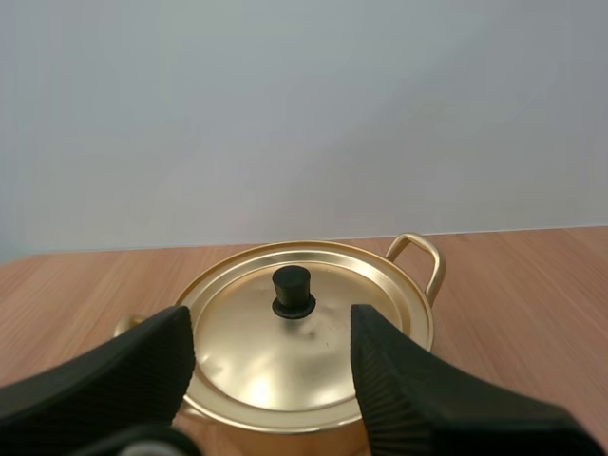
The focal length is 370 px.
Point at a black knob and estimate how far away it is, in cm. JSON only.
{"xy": [292, 290], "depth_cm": 22.0}
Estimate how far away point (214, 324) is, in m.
0.24
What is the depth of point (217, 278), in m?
0.27
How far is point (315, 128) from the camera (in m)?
0.38
